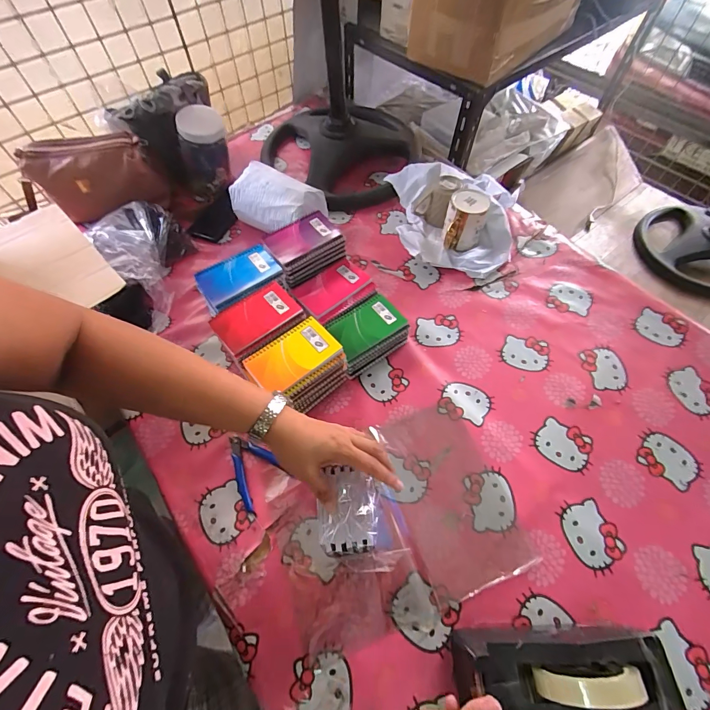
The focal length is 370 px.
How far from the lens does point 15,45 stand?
662mm

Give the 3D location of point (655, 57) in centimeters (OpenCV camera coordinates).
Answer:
(109.6, -108.6, 133.9)

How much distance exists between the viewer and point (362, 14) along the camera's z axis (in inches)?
36.80

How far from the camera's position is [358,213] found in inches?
33.53

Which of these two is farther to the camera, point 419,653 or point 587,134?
point 587,134

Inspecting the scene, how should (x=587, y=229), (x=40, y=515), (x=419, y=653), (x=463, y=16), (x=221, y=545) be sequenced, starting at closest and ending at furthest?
(x=40, y=515), (x=419, y=653), (x=221, y=545), (x=463, y=16), (x=587, y=229)

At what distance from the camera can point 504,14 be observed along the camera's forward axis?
2.321 feet

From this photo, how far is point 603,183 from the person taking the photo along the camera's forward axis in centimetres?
131.6

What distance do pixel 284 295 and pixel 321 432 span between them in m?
0.297

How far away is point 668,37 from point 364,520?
5.924ft

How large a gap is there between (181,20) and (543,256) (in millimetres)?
929

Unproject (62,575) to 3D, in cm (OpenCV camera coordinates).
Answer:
(-15.5, 11.7, 19.5)

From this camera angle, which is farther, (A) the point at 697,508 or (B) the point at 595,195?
(B) the point at 595,195

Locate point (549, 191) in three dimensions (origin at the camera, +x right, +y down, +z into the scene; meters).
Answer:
(0.679, -0.571, 1.281)

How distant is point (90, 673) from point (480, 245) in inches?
31.80

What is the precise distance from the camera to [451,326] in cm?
69.5

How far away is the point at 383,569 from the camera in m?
0.487

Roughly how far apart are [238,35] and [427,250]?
71.1cm

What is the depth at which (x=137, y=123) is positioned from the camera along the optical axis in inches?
30.04

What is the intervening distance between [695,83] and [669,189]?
0.348 meters

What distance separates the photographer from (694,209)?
1286 millimetres

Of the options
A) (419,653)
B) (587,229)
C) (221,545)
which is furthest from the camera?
(587,229)
